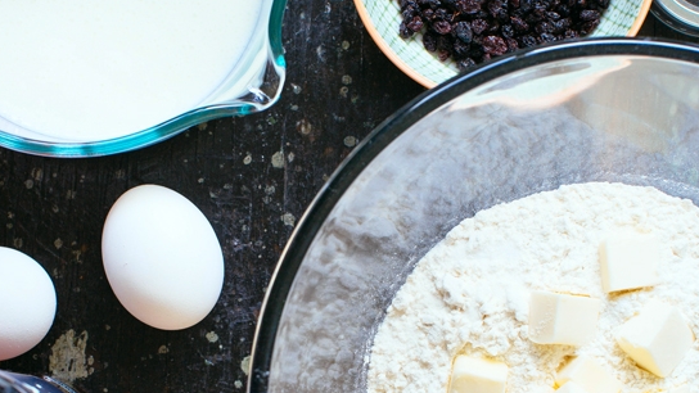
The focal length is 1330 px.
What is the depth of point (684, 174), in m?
0.510
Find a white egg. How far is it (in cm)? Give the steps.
Pixel: (162, 257)
Edge pixels: (132, 188), (192, 326)
Span in the image = sqrt((192 - 132)^2 + (326 - 188)^2) = 150 px
Real span: about 5.6 cm
Distance from the camera = focal length * real span / span in the image = 1330 * 5.6 / 150 = 49.7 cm
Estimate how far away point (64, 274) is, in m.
0.525
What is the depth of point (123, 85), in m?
0.488
